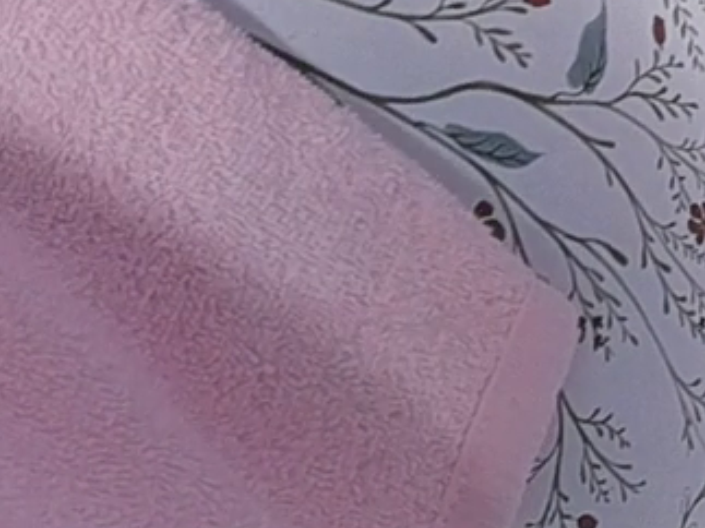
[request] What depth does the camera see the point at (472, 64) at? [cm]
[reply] The camera is 18.1 centimeters from the point at (472, 64).
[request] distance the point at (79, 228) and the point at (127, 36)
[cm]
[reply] Approximately 3.9 centimeters.
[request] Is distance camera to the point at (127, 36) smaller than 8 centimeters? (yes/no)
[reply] no
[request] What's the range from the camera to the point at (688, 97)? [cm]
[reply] I'd estimate 21.8 centimeters.
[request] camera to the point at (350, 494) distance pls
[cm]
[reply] 15.7 centimeters from the camera.
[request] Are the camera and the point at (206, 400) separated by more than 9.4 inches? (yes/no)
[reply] no
